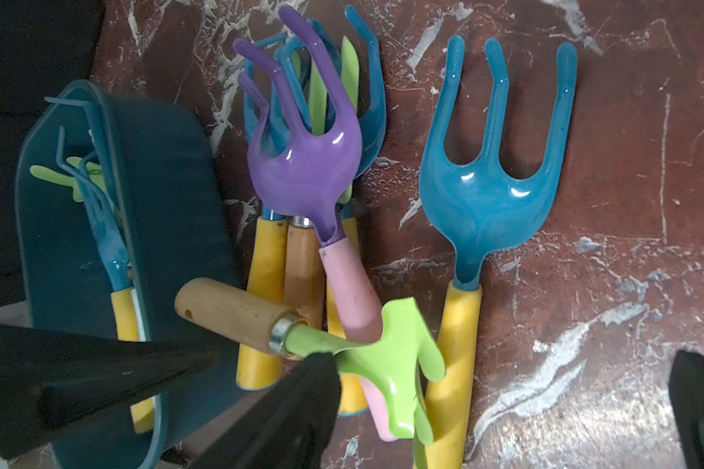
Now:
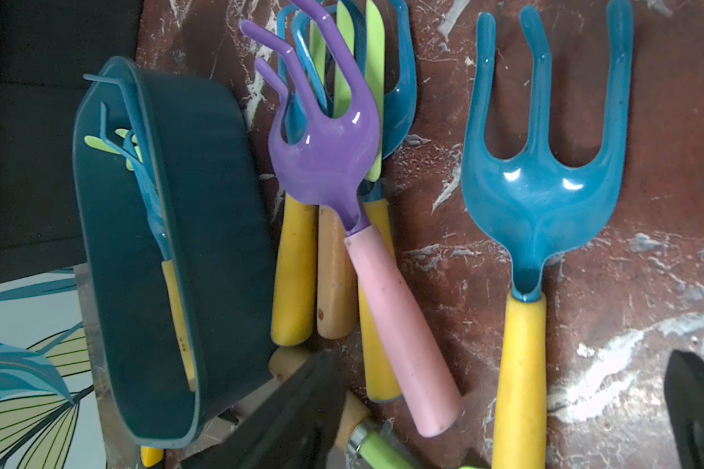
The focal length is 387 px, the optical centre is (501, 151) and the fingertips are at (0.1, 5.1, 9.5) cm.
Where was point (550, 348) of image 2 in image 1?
[509, 346]
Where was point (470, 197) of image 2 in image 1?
[428, 200]
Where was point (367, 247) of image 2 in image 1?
[342, 257]
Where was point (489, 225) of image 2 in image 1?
[441, 223]
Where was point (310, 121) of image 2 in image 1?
[293, 137]
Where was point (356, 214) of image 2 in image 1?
[332, 225]
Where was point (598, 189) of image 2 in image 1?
[539, 196]
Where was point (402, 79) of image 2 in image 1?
[372, 107]
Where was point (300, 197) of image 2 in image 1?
[277, 208]
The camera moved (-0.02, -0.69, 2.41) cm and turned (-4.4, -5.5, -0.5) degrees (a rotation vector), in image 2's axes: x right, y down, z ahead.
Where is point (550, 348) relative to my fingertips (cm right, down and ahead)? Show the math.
In image 1: (509, 346)
Lens distortion: small
Without the rotation = (509, 346) rotated by (4.4, 5.5, 0.5) degrees = (544, 311)
Shift in y = 311 − 348 = -37 px
Pixels from centre = 311 − 151 = 160 px
Depth = (focal length × move down − pixels from centre × move ahead) / shift = (387 × (-0.69) − 160 × 2.41) / (-37) = (-267.03 − 385.6) / (-37) = -652.63 / (-37) = 17.6 cm
Right of the camera ≈ 2.3 cm
Down from the camera ≈ 8.4 cm
From the fingertips = (right, down, depth) − fingertips = (2.3, 8.4, 17.6) − (0.1, 5.1, 9.5) = (2.2, 3.3, 8.1) cm
Between the fingers? no
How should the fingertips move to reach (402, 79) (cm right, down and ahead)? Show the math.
In image 1: (372, 107)
Lens distortion: small
Without the rotation = (372, 107) rotated by (4.4, 5.5, 0.5) degrees = (411, 77)
Shift in x = 411 − 402 = 9 px, too small to triangulate
Depth by eye ≈ 21.1 cm
Right of the camera ≈ -5.4 cm
Down from the camera ≈ -3.6 cm
From the fingertips = (right, down, depth) − fingertips = (-5.4, -3.6, 21.1) − (0.1, 5.1, 9.5) = (-5.5, -8.7, 11.6) cm
Between the fingers? no
